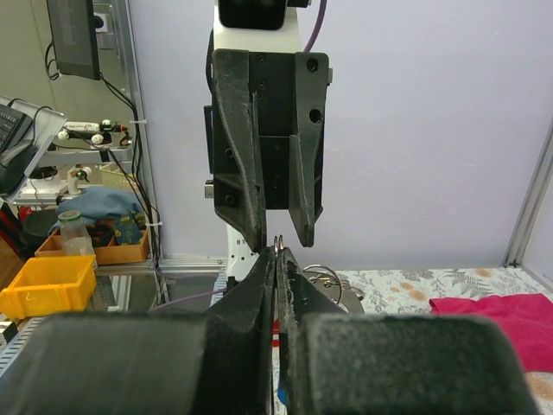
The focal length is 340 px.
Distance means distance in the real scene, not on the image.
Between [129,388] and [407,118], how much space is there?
2.904ft

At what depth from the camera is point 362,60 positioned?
0.759 m

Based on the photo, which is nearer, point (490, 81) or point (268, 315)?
point (268, 315)

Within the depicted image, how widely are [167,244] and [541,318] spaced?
900 millimetres

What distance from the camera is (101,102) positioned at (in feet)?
7.141

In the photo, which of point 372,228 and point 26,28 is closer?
point 372,228

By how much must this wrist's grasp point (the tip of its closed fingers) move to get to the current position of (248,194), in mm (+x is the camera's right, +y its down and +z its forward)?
(-15, -27, 19)

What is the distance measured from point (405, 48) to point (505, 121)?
0.320 meters

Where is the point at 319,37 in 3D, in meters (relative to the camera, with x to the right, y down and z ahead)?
(0.087, -0.380, 0.734)

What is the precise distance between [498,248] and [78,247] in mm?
1135

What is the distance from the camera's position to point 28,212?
5.228 feet

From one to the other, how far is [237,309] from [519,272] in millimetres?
1069

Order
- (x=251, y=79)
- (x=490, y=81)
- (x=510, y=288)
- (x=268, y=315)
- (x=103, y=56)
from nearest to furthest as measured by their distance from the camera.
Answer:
1. (x=268, y=315)
2. (x=251, y=79)
3. (x=103, y=56)
4. (x=490, y=81)
5. (x=510, y=288)

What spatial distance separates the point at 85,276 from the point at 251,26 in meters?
0.709

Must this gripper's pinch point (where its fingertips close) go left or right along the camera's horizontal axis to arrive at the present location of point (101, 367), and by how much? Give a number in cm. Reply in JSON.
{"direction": "left", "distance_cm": 1.6}

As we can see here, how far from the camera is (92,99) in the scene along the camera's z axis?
2167mm

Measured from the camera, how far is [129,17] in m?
0.687

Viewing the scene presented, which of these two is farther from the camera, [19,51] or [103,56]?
[19,51]

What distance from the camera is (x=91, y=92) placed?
2152mm

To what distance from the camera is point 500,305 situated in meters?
0.746

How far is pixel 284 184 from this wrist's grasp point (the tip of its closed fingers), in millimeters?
81

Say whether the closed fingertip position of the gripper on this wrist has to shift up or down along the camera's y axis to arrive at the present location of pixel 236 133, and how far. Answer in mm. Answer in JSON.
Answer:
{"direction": "up", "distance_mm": 61}

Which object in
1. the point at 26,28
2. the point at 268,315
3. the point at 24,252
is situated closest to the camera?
the point at 268,315

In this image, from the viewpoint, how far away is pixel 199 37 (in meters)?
0.717

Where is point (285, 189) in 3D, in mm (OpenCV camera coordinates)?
(4, -14, 224)

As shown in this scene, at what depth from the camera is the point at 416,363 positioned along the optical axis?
1.23 inches

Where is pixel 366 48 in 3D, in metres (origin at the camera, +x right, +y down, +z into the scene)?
(0.194, -0.362, 0.748)
